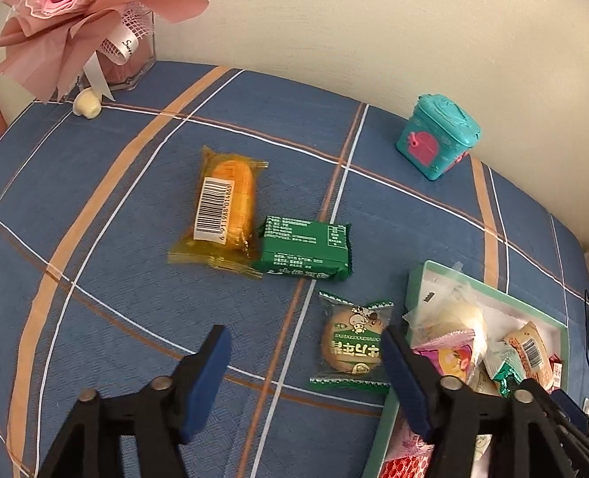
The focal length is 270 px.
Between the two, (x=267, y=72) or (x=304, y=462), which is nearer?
(x=304, y=462)

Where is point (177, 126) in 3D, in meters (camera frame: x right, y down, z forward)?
(-0.140, -0.137, 0.282)

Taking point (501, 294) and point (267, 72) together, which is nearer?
point (501, 294)

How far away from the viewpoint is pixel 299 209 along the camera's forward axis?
252 millimetres

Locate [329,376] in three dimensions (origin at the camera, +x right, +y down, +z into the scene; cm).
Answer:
(2.5, 9.8, 17.5)

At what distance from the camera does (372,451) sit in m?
0.16

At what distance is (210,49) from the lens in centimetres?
37.1

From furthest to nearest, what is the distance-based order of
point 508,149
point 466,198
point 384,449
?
point 508,149
point 466,198
point 384,449

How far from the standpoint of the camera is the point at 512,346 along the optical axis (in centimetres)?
19.9

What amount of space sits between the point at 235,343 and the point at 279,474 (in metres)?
0.11

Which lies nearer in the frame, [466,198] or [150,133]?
[150,133]

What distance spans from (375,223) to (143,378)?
248 millimetres

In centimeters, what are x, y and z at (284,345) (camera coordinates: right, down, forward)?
(-0.8, 8.1, 19.5)

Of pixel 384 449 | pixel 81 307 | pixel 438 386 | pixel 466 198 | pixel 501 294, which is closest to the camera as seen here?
pixel 438 386

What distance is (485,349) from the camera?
174 mm

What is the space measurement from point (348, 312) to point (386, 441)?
0.10m

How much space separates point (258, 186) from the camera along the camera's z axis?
10.05 inches

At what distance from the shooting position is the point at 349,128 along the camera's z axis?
12.66 inches

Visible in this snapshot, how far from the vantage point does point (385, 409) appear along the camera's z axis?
0.563ft

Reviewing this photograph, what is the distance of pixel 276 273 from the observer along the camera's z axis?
21.6 centimetres

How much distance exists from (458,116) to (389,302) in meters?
0.24

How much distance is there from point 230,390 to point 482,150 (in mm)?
510

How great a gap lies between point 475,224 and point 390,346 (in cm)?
27.6
